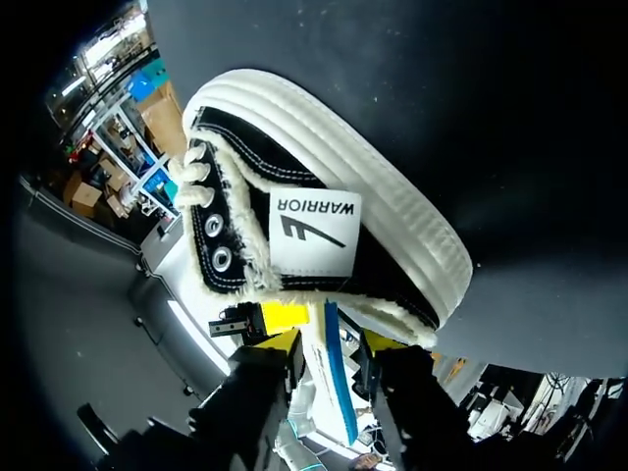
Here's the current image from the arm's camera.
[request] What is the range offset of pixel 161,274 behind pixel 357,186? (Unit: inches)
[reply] Approximately 107.4 inches
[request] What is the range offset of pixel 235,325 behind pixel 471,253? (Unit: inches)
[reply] Approximately 3.4 inches
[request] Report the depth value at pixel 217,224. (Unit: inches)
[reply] Approximately 3.4 inches
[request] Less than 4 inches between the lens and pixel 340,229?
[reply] Yes
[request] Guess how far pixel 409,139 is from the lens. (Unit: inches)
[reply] Approximately 2.9 inches
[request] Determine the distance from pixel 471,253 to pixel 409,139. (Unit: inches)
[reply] Approximately 2.6 inches
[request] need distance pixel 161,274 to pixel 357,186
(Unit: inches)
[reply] Approximately 160.3 inches
